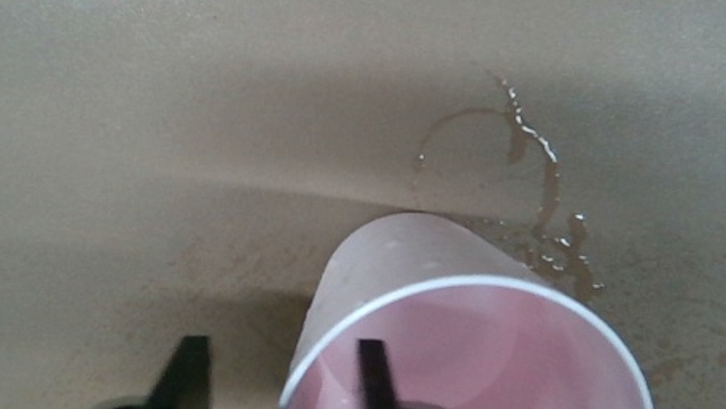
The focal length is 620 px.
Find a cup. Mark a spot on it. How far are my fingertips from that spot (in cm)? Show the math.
Where the fingertips would meet: pixel (281, 396), depth ~ 16.4 cm
Cup: pixel (494, 350), depth ~ 20.1 cm
Forward = object depth - fingertip depth = 20.1 - 16.4 = 3.7 cm
Right of the fingertips ~ 6.7 cm
Down from the fingertips ~ -0.1 cm
Total distance = sqrt(forward**2 + right**2 + down**2) = sqrt(3.7**2 + 6.7**2 + (-0.1)**2) = 7.7 cm
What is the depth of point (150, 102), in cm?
19.3
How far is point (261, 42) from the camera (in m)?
0.189
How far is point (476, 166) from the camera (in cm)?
19.7
